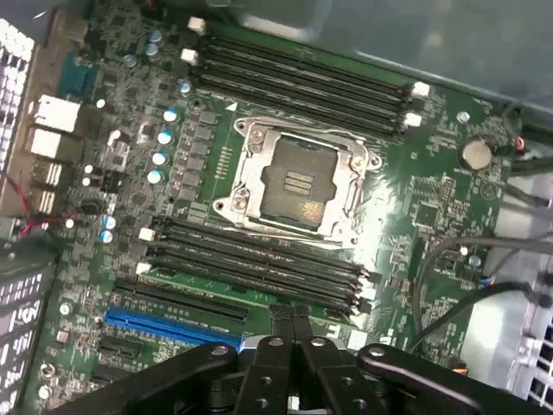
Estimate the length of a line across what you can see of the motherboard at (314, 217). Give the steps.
Real size ~ 30.2 cm
Edge pixels: (41, 205), (494, 225)
Size in pixels = sqrt((494 - 41)**2 + (225 - 205)**2) = 453 px
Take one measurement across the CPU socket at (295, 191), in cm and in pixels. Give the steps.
Real size ~ 7.5 cm
Edge pixels: (287, 236), (308, 127)
Size in pixels = sqrt((308 - 287)**2 + (236 - 127)**2) = 111 px
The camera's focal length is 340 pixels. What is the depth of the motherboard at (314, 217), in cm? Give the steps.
Distance = focal length * real size / size in pixels = 340 * 30.2 / 453 = 22.7 cm
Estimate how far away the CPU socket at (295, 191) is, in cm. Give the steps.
Distance = focal length * real size / size in pixels = 340 * 7.5 / 111 = 23.0 cm
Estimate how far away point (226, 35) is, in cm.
22.4
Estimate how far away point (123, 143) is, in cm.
22.5
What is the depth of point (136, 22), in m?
0.224
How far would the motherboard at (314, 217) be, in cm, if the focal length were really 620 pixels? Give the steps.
Distance = focal length * real size / size in pixels = 620 * 30.2 / 453 = 41.3 cm
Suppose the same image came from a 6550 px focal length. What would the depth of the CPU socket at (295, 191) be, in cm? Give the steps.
Distance = focal length * real size / size in pixels = 6550 * 7.5 / 111 = 442.6 cm
